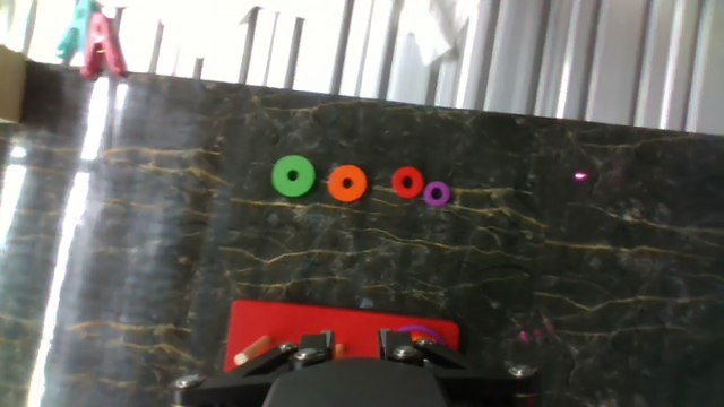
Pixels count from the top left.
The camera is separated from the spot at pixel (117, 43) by 44.1 cm.
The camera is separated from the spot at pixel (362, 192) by 41.1 cm.
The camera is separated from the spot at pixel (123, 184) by 43.2 cm.
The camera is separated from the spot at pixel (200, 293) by 42.1 cm.
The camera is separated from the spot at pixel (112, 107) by 43.7 cm.
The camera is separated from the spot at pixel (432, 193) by 41.1 cm.
